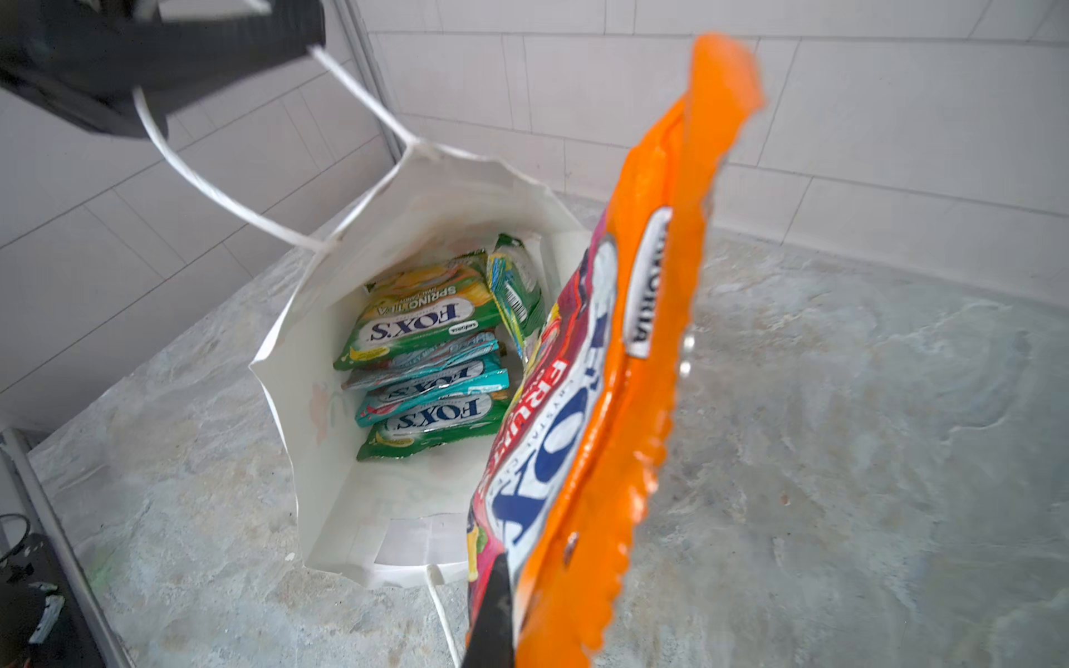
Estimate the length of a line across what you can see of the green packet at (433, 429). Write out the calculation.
Physical span ≈ 3.5 cm
Endpoints: (427, 404), (437, 445)
Apparent span = √((437 - 427)² + (445 - 404)²) = 42 px
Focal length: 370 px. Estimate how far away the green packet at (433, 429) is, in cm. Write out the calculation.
Distance from the camera = focal length · physical span / apparent span = 370 · 3.5 / 42 = 30.8 cm
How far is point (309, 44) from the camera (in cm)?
15.1
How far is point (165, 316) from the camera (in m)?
0.60
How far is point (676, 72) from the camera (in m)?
0.44
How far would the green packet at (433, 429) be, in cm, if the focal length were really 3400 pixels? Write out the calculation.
Distance from the camera = focal length · physical span / apparent span = 3400 · 3.5 / 42 = 283.3 cm
